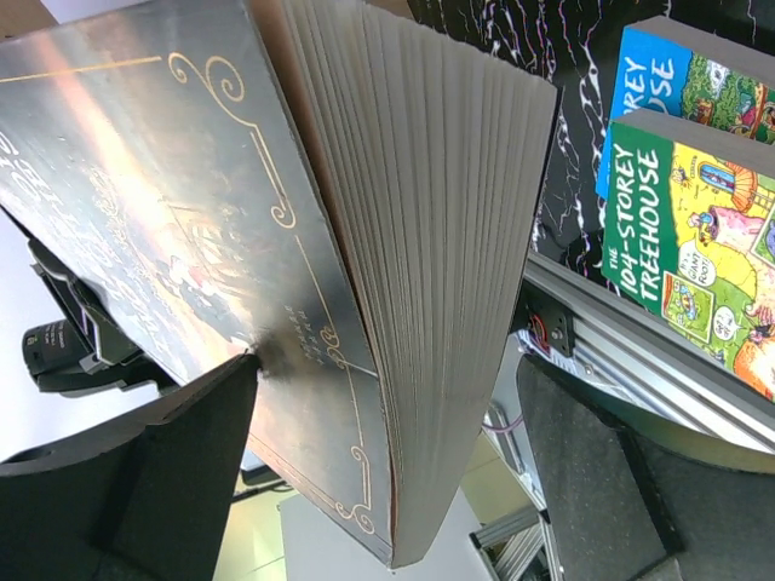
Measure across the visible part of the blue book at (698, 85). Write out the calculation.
Actual size ≈ 4.8 cm
Edge pixels: (693, 120), (706, 33)
Apparent size = √((706 − 693)² + (120 − 33)²) = 88 px
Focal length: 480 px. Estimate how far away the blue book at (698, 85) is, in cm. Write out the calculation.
Depth = focal length × actual size ÷ apparent size = 480 × 4.8 ÷ 88 = 26.2 cm
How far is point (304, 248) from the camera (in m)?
0.10
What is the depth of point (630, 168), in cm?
30.6
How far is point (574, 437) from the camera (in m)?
0.10
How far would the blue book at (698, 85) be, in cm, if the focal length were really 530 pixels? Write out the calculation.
Depth = focal length × actual size ÷ apparent size = 530 × 4.8 ÷ 88 = 28.9 cm
